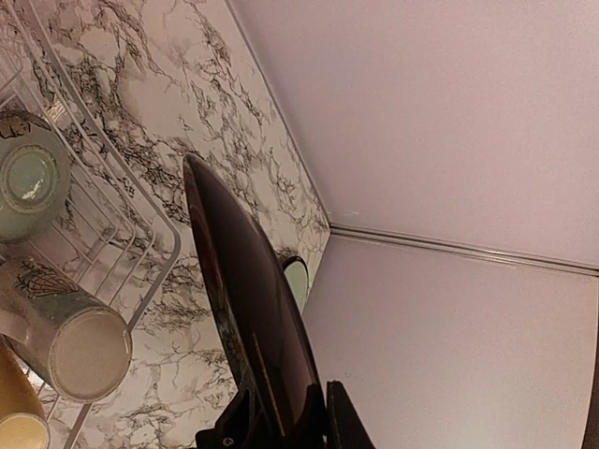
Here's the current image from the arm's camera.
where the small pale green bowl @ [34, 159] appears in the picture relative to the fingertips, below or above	above
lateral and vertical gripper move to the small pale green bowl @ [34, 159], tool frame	20.8cm left, 6.4cm up
